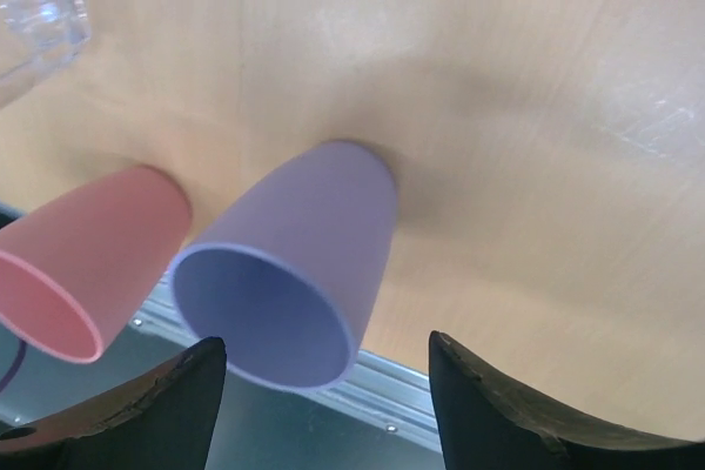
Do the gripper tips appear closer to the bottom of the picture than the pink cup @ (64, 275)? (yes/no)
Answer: Yes.
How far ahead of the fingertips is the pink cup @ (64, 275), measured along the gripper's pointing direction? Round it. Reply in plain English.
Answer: Along the gripper's pointing direction, the pink cup @ (64, 275) lies ahead of the fingertips by 6 centimeters.
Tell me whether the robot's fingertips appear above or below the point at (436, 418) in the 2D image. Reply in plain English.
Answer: In the 2D image, the robot's fingertips are above the point at (436, 418).
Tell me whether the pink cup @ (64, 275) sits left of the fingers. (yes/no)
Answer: yes
